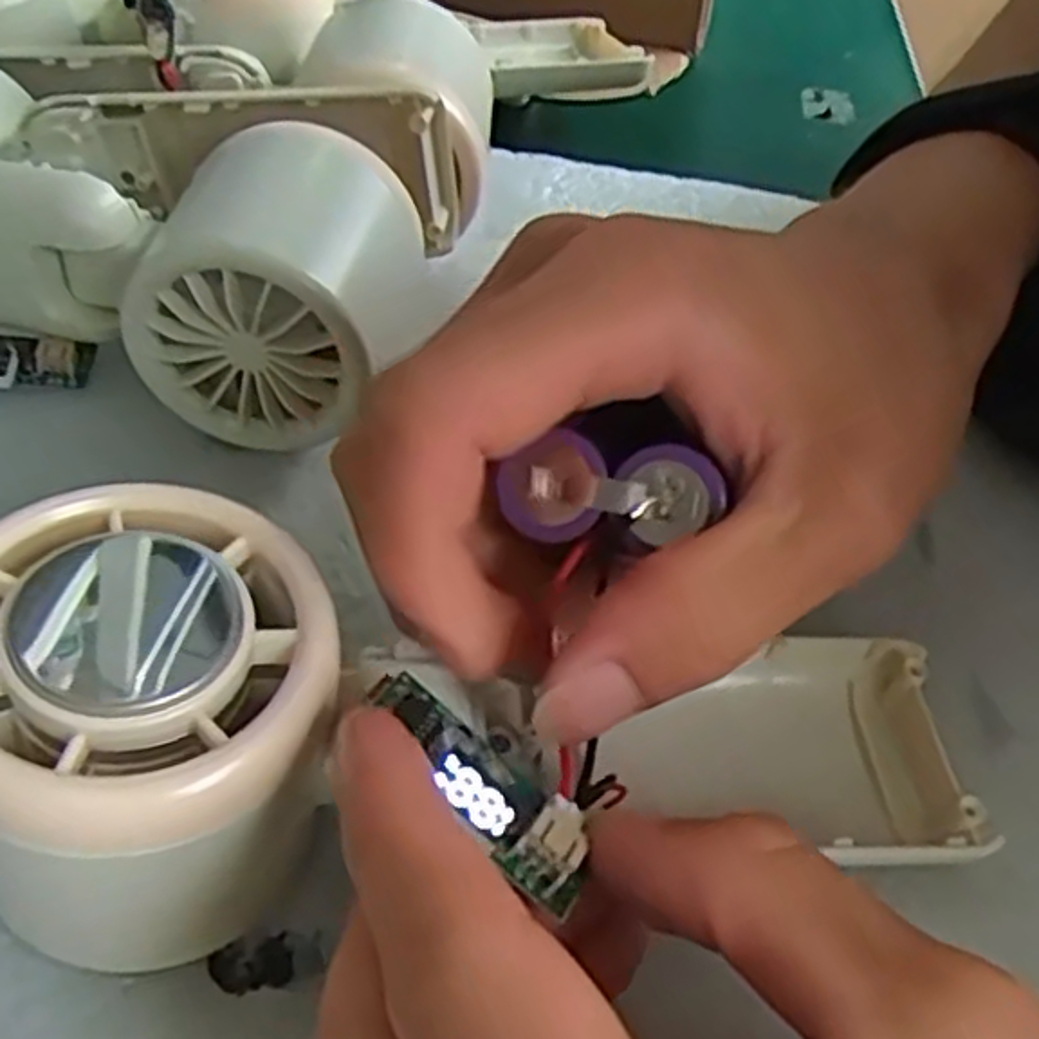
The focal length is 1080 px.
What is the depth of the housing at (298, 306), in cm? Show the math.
Edges: (389, 168), (168, 409)
Actual span: about 7.5 cm
Span in the image = sqrt((389 - 168)^2 + (409 - 168)^2) = 327 px
Depth = focal length * actual span / span in the image = 1080 * 7.5 / 327 = 24.8 cm
